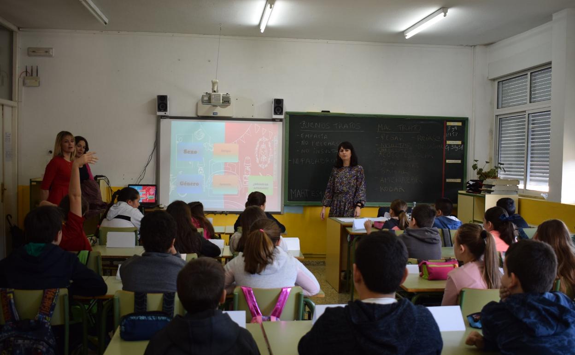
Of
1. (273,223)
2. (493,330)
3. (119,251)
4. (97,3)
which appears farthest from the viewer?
(97,3)

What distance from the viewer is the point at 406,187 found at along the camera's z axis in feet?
21.8

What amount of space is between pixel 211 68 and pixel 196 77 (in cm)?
24

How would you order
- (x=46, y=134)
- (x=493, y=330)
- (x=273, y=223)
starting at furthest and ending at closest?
1. (x=46, y=134)
2. (x=273, y=223)
3. (x=493, y=330)

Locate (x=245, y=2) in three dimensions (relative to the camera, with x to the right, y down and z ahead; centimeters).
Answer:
(-46, -191, 506)

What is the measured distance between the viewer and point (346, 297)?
498 centimetres

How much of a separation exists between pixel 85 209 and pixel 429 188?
4748 millimetres

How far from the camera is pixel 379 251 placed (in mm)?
1457

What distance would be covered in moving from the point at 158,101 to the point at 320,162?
2.36 metres

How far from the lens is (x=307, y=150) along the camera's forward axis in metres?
6.50

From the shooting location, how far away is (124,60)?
622 cm

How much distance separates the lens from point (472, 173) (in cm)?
680

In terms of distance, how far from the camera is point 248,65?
20.9 ft

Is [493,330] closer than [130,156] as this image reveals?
Yes

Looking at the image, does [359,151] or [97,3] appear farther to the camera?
[359,151]

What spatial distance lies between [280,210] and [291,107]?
4.76 ft

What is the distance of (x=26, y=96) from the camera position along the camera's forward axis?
611 centimetres

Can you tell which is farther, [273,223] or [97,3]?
[97,3]

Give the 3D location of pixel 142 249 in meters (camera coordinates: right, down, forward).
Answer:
(-1.16, 0.58, 3.71)

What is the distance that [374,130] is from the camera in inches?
259

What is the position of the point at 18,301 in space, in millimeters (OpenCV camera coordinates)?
(-1245, 574, 2139)

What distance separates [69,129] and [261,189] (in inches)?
106

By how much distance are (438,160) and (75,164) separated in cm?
496
